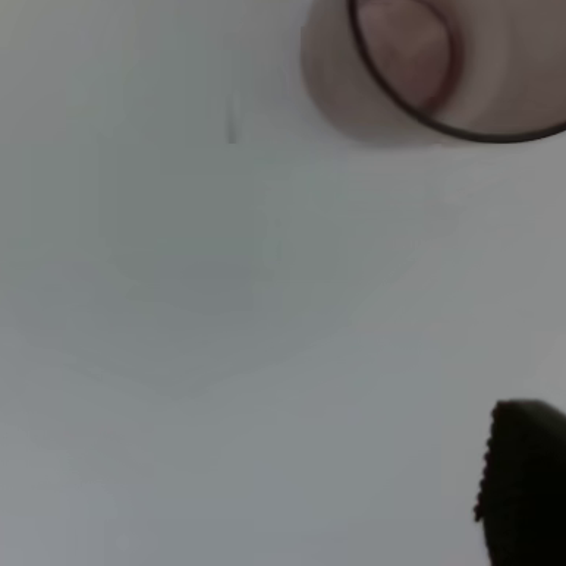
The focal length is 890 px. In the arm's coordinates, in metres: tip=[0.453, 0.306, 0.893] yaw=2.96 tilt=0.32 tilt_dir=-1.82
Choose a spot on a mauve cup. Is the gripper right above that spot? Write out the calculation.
Mauve cup: at (471, 15)
Spot straight below the gripper: (162, 269)
Offset right in the picture ≈ 0.096 m
Offset up in the picture ≈ 0.081 m
Picture right, in the arm's axes = (cos(yaw), sin(yaw)) = (cos(2.96), sin(2.96)) = (-0.984, 0.181)
Picture up, in the arm's axes = (-sin(yaw), cos(yaw)) = (-0.181, -0.984)
Move = offset right · picture right + offset up · picture up = 0.096 · (-0.984, 0.181) + 0.081 · (-0.181, -0.984) = (-0.109, -0.062) m
New position = tip + move = (0.453, 0.306) + (-0.109, -0.062) = (0.344, 0.244) m
Distance to move = √((-0.109)² + (-0.062)²) = 0.125 m
Lined up (within 0.02 m)? 0.125 ≥ 0.02, so no
